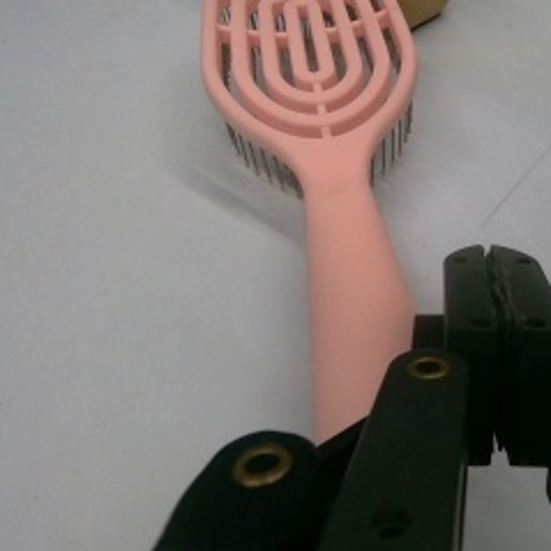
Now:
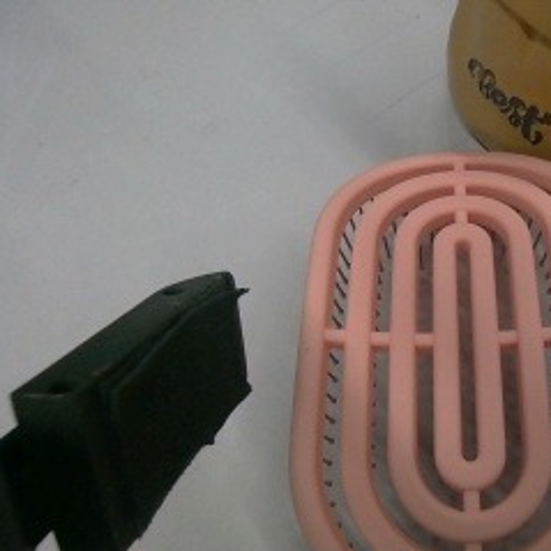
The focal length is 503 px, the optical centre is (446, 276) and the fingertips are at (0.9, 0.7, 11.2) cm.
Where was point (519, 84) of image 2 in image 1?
out of view
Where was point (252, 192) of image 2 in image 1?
[153, 43]
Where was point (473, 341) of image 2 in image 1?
[311, 33]
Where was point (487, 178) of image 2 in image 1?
out of view
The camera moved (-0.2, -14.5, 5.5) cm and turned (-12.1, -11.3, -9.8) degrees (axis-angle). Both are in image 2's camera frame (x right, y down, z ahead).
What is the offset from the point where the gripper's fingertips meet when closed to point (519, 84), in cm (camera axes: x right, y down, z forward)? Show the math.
Same point in image 1: out of view, so can't triangulate
Depth ≈ 13.0 cm
Right of the camera = (x − centre x) × depth / focal length = (519 − 446) × 13.0 / 503 = 1.9 cm
Down from the camera = (y − centre y) × depth / focal length = (84 − 276) × 13.0 / 503 = -5.0 cm
From the fingertips = (right, down, depth) − fingertips = (1.9, -5.0, 13.0) − (0.9, 0.7, 11.2) = (1.0, -5.7, 1.8) cm
Would closing now pinch that exact spot? no
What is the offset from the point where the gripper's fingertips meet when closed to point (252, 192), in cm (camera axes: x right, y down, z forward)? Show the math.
Same point in image 1: (153, 43)
Lens distortion: small
With the camera's turn undone = (153, 43) rotated by (12.1, 11.3, 9.8) degrees = (297, -116)
Shift in y = -116 − 192 = -308 px
Pixels from centre = -116 − 276 = -392 px
Depth = (focal length × move down − pixels from centre × move ahead) / shift = (503 × (-14.5) − (-392) × 5.5) / (-308) = (-7293.5 − (-2156)) / (-308) = -5137.5 / (-308) = 16.7 cm
Right of the camera = (x − centre x) × depth / focal length = (252 − 446) × 16.7 / 503 = -6.4 cm
Down from the camera = (y − centre y) × depth / focal length = (192 − 276) × 16.7 / 503 = -2.8 cm
From the fingertips = (right, down, depth) − fingertips = (-6.4, -2.8, 16.7) − (0.9, 0.7, 11.2) = (-7.3, -3.5, 5.5) cm
Would closing now pinch that exact spot? no
